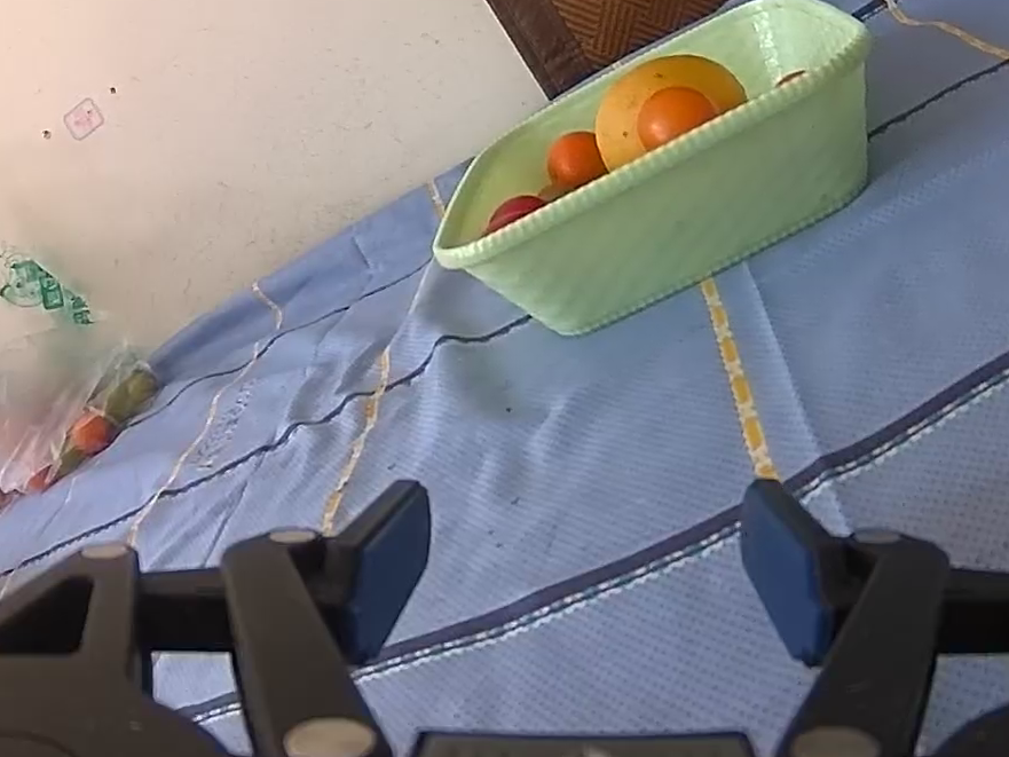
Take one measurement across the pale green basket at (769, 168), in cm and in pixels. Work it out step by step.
Actual span ≈ 14.9 cm
Opposite edges: (466, 270), (864, 68)
Apparent span = sqrt((864 - 466)^2 + (270 - 68)^2) = 446 px
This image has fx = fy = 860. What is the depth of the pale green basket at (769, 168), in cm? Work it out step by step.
Depth = focal length * actual span / apparent span = 860 * 14.9 / 446 = 28.7 cm
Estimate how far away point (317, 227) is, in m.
0.619
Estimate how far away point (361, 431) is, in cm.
34.3
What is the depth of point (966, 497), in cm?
16.3
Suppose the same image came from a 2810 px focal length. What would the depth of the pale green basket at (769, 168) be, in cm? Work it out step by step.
Depth = focal length * actual span / apparent span = 2810 * 14.9 / 446 = 93.9 cm
